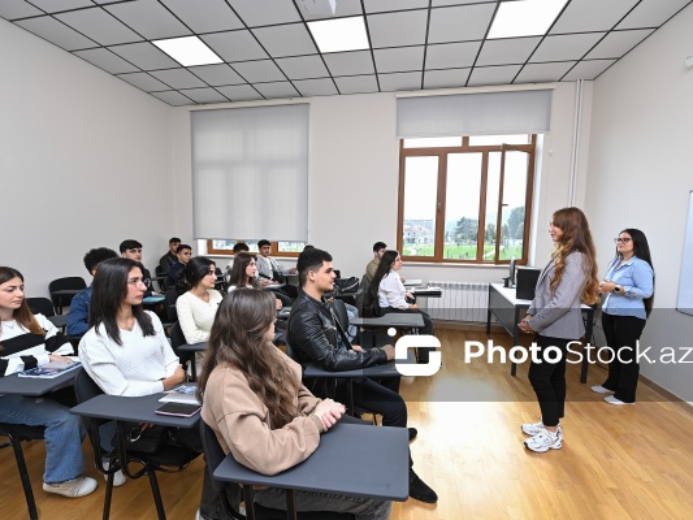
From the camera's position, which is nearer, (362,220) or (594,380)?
(594,380)

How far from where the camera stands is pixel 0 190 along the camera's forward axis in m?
3.47

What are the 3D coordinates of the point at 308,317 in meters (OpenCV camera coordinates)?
(-0.21, 0.31, 1.99)

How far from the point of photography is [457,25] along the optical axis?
367 cm

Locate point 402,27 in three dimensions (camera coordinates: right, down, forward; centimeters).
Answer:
(54, -229, 369)

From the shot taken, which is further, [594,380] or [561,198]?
[561,198]

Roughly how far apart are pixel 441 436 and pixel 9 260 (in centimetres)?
432

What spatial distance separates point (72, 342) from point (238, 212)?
3.94 meters

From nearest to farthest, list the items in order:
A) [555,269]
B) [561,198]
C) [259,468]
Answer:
[259,468] < [555,269] < [561,198]

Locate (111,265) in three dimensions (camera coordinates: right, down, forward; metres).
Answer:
(-1.21, 0.03, 1.86)

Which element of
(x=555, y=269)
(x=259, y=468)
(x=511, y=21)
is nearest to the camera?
(x=259, y=468)

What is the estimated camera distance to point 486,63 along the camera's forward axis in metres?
4.46

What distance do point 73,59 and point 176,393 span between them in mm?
4622

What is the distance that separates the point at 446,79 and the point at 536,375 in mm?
3951

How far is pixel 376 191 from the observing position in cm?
564

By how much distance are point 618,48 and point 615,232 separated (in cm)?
198

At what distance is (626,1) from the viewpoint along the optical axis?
3304mm

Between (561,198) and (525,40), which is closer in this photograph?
(525,40)

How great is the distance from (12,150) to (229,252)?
3263mm

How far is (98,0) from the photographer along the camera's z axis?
3199 millimetres

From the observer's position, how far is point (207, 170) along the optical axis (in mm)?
6076

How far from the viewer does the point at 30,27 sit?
11.9ft

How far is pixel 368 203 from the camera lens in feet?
18.6
